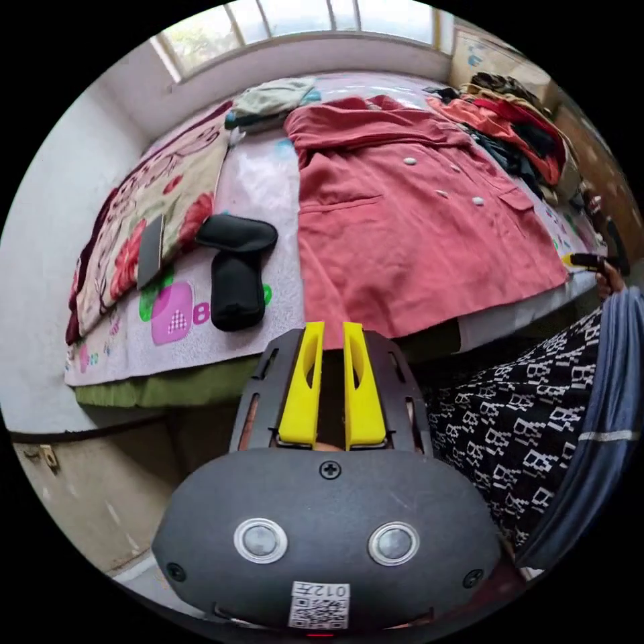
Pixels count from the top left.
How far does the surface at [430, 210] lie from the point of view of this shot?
34.4 cm
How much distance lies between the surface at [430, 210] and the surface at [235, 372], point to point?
55.6 cm
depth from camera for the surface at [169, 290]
40.2 cm
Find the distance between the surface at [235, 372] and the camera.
35.1 cm
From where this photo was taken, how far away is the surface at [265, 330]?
35.0 cm
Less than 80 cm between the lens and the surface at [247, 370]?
yes
